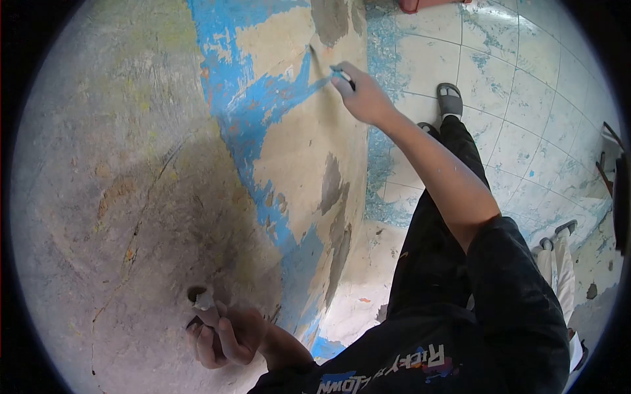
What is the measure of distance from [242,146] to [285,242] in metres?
0.225

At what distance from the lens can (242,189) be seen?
246 millimetres

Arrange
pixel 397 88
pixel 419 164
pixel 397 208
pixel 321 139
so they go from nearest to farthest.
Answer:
pixel 419 164
pixel 321 139
pixel 397 88
pixel 397 208

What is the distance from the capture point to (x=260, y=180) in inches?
11.02

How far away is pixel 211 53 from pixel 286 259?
0.390 m

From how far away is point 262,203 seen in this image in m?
0.294

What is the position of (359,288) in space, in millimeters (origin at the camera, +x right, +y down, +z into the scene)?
(258, 557, 1241)

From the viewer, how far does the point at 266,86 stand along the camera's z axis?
0.238 m

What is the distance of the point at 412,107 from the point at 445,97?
7.40 inches

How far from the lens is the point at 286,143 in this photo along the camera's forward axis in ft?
1.052

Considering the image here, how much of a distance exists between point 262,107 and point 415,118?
898mm

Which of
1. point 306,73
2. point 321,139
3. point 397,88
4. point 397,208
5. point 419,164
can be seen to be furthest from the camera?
point 397,208

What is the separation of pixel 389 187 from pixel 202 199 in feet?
4.098

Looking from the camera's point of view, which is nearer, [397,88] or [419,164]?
[419,164]

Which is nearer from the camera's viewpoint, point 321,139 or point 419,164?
point 419,164

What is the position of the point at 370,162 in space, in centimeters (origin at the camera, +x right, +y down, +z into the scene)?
(31.2, -25.7, 120.2)

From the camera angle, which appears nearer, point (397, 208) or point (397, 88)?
point (397, 88)

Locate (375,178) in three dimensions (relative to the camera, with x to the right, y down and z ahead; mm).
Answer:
(357, -170, 1276)

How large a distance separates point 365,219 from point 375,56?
1.197 metres

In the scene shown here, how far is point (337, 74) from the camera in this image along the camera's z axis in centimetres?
30.0

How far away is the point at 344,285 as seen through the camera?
1.260m

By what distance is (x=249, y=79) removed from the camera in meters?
0.203

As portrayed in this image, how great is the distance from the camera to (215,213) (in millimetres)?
209
